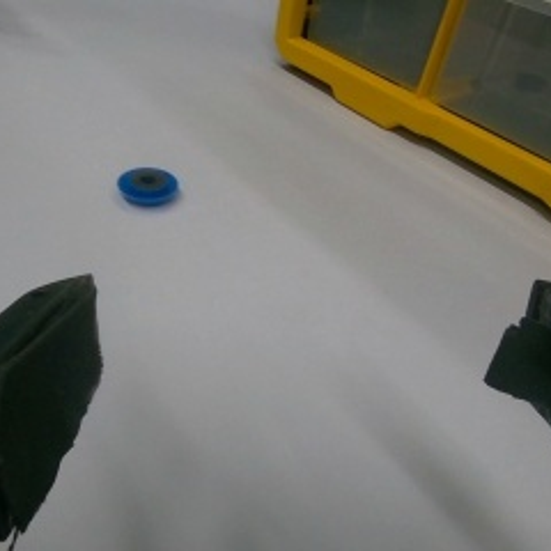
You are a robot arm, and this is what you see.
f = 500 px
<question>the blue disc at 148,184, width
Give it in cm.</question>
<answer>My estimate is 2.7 centimeters.</answer>
